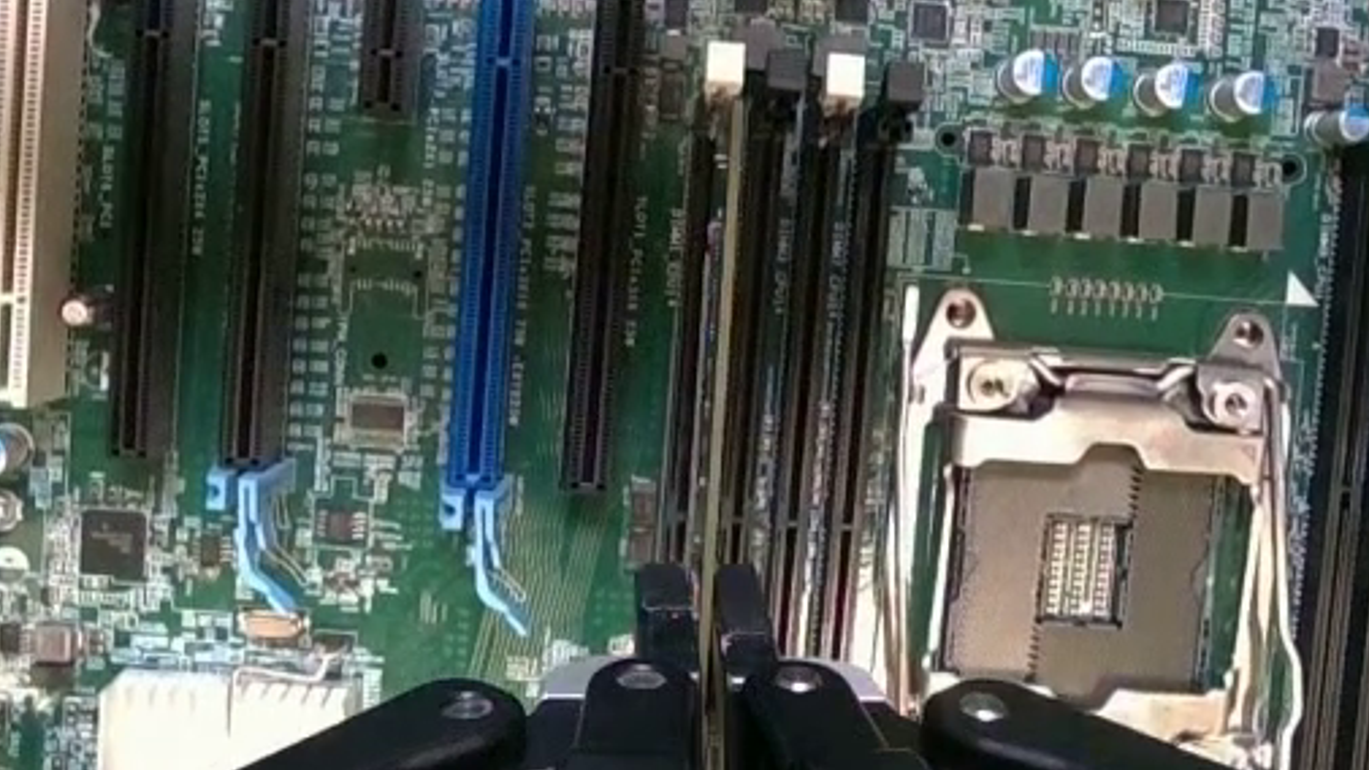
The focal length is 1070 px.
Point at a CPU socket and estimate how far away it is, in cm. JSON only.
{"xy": [1088, 540], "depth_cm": 20.0}
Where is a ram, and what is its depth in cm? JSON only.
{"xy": [727, 337], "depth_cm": 19.2}
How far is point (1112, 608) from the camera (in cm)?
20.1
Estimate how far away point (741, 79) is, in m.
0.179
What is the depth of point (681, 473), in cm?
19.7
